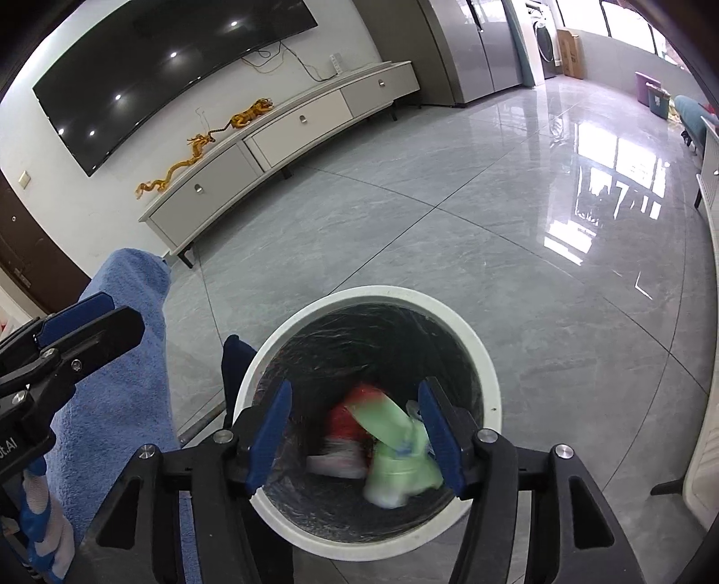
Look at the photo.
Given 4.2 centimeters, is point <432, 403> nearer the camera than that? no
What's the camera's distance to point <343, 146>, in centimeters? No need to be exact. about 144 centimeters
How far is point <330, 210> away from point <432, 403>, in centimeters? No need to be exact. about 104 centimeters
